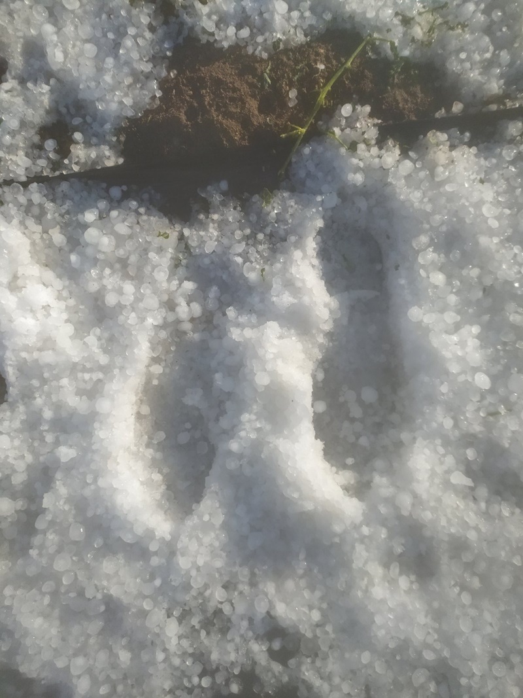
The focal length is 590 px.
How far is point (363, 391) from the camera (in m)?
0.59
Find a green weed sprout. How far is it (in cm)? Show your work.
Location: (321, 98)
Edges: (278, 175), (373, 35)
Size in pixels = √((373 − 278)² + (175 − 35)²) = 169 px
Real size ≈ 16.5 cm
Distance = focal length × real size ÷ size in pixels = 590 × 16.5 ÷ 169 = 57.6 cm
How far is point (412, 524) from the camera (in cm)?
55.4
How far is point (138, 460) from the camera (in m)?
0.58
